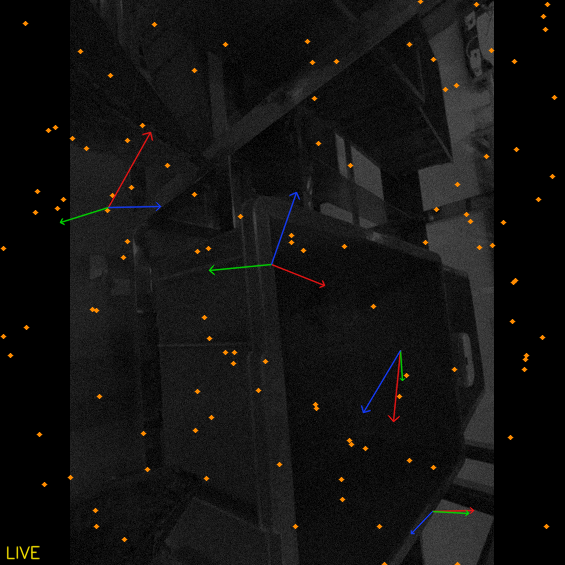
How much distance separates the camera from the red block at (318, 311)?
55.9 cm
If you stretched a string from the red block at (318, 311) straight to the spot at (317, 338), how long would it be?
6.6 cm
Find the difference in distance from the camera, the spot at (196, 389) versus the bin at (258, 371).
6.6 cm
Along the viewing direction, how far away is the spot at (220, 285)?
28.8 cm
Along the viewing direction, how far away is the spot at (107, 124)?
7.5 cm
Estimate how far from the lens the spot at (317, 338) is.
60.3 cm
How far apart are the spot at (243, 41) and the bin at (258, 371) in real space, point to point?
45.1 cm
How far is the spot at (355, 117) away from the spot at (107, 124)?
74.4 cm
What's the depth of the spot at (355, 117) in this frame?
71.8 cm
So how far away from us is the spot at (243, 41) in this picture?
46.9 cm
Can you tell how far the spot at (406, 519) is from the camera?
41.1 cm
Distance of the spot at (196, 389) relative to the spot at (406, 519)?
30.7 cm
